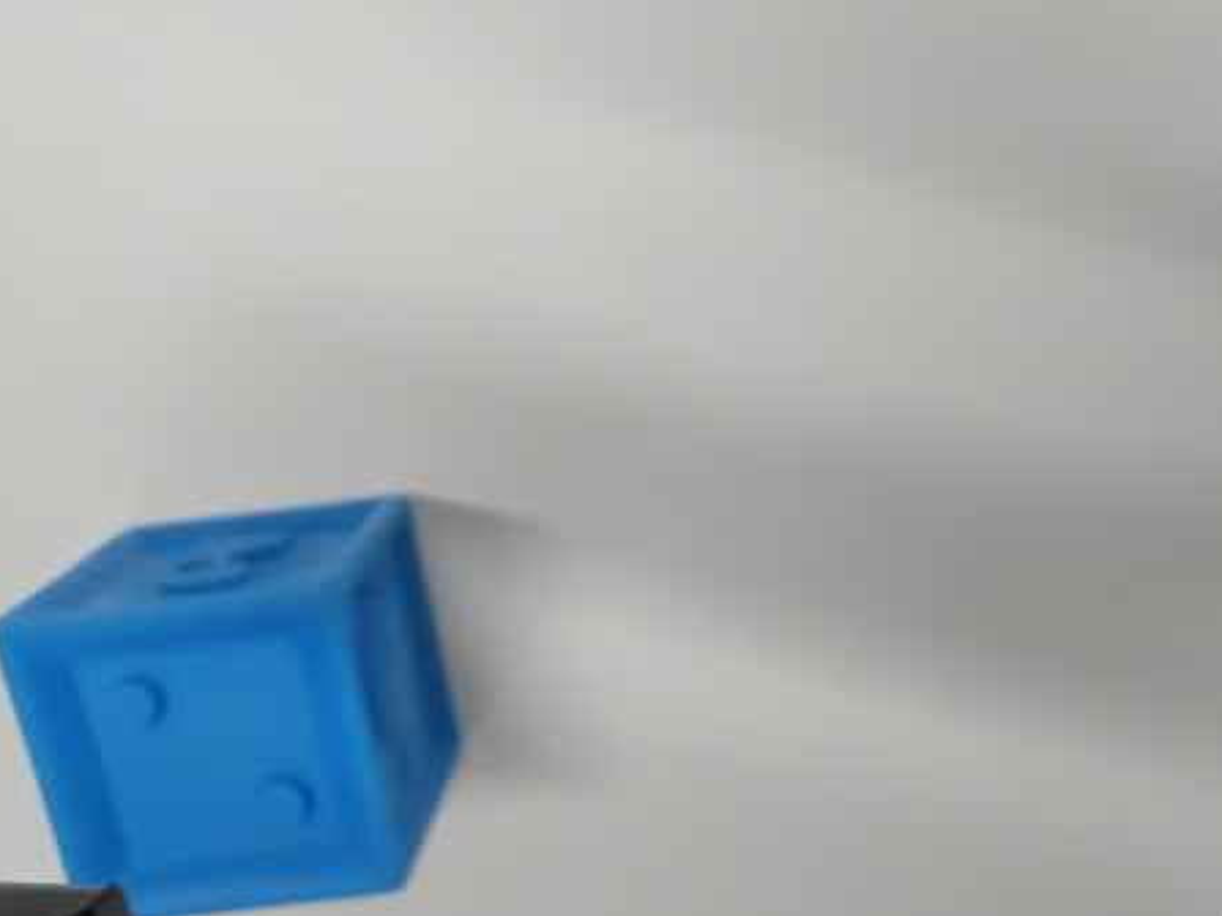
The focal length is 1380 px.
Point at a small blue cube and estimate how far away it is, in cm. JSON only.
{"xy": [233, 704], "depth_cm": 20.5}
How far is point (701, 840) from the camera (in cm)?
27.3
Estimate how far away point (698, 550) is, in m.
0.255
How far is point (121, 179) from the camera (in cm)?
23.7
